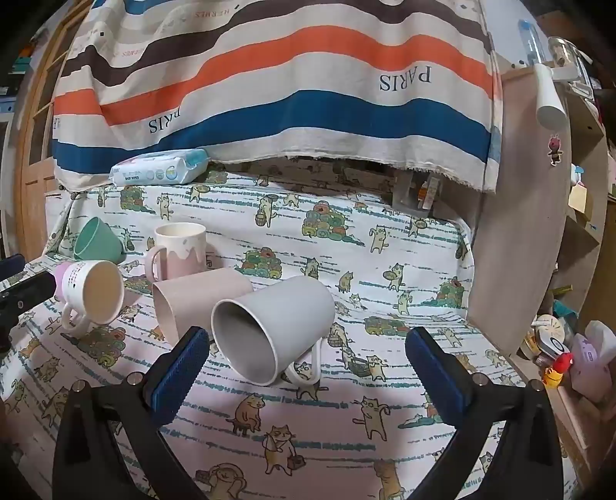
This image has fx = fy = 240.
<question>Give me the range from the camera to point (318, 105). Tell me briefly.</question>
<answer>Point (318, 105) is at a depth of 30.5 centimeters.</answer>
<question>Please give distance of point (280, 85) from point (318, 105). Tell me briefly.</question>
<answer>The estimated distance from point (318, 105) to point (280, 85) is 9.4 centimeters.</answer>
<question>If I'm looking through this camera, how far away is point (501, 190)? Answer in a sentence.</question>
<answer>Relative to the camera, point (501, 190) sits at a depth of 31.4 centimeters.</answer>
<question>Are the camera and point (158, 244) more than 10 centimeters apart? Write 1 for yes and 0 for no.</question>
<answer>1</answer>
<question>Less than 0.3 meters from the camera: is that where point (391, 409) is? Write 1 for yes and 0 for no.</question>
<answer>1</answer>
